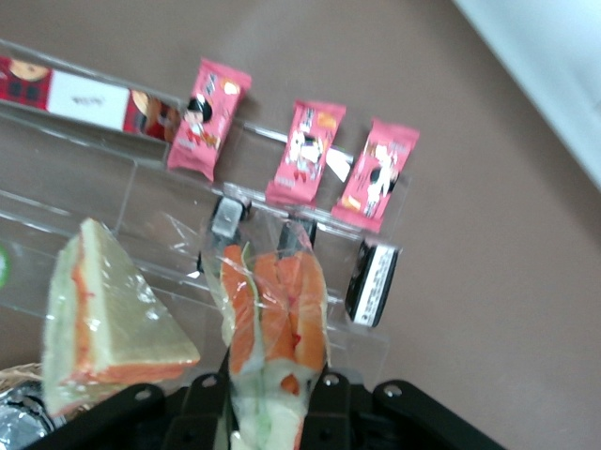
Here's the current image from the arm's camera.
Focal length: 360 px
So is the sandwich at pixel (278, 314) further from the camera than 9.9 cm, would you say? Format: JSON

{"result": true}

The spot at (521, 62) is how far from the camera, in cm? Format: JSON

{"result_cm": 45.3}

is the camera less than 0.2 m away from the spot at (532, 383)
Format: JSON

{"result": false}

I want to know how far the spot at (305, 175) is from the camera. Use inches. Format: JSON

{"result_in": 15.4}

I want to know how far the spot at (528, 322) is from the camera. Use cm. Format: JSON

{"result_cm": 47.4}

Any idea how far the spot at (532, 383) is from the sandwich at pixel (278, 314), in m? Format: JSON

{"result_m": 0.497}

